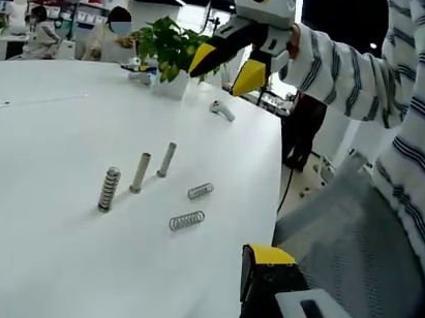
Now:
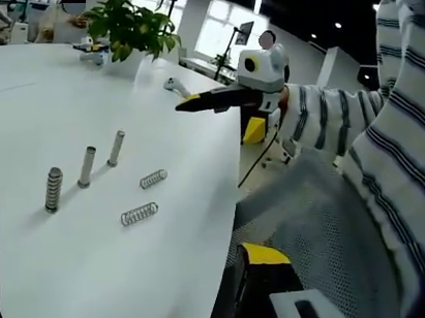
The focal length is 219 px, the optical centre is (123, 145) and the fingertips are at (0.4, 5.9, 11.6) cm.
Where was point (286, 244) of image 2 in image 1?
[320, 261]
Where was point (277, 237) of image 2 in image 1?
[311, 255]
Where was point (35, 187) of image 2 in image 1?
[87, 187]
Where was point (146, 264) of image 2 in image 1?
[190, 268]
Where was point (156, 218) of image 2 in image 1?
[202, 226]
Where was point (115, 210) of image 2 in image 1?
[163, 216]
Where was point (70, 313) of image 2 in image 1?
[111, 314]
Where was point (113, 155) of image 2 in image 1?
[163, 166]
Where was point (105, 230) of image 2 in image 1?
[153, 235]
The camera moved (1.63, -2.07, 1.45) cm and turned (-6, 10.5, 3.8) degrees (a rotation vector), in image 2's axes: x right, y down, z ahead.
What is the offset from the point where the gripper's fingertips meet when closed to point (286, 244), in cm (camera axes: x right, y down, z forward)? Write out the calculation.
In image 1: (320, 261)
Lens distortion: too large to triangulate
Depth by eye ~ 21.5 cm
Right of the camera ~ 22.4 cm
Down from the camera ~ 13.6 cm
Offset = (right, down, depth) - fingertips = (22.4, 13.6, 21.5) - (0.4, 5.9, 11.6) = (22.0, 7.7, 9.9) cm
Between the fingers? no
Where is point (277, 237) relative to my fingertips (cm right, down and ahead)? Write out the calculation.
In image 1: (311, 255)
Lens distortion: too large to triangulate
Depth by eye ~ 23.9 cm
Right of the camera ~ 22.4 cm
Down from the camera ~ 13.5 cm
Offset = (right, down, depth) - fingertips = (22.4, 13.5, 23.9) - (0.4, 5.9, 11.6) = (22.0, 7.6, 12.3) cm
Between the fingers? no
